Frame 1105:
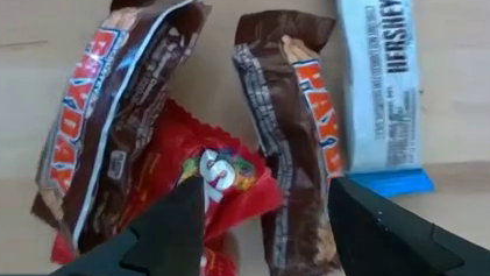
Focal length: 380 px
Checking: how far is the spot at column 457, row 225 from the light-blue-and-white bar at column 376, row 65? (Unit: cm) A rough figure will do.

7 centimeters

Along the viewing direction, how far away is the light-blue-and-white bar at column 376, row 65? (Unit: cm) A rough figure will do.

13 centimeters

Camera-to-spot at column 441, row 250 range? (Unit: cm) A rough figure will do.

6 centimeters

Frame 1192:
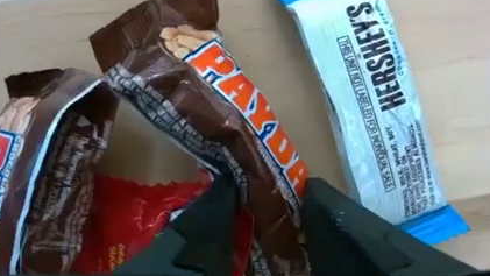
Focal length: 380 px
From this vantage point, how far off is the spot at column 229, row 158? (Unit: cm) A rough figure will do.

9 centimeters

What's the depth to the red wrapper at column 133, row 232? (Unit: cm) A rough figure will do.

11 centimeters

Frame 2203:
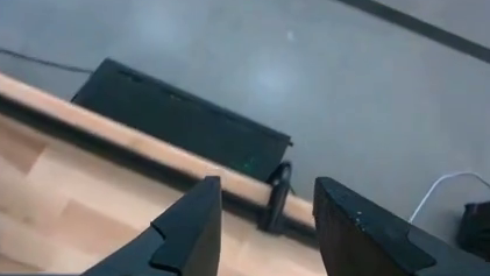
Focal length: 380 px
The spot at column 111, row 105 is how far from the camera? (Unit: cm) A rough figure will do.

80 centimeters

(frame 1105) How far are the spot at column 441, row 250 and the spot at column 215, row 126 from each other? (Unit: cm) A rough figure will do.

9 centimeters

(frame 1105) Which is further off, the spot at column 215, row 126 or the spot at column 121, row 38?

The spot at column 215, row 126

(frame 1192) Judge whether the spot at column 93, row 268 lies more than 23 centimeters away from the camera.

No

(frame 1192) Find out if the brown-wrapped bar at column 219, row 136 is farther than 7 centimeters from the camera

Yes

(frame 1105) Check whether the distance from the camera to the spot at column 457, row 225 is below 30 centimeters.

Yes

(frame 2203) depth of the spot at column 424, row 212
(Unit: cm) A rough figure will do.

130 centimeters

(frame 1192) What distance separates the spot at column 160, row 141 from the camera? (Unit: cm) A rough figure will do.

12 centimeters

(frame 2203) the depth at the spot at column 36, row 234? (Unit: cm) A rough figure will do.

39 centimeters

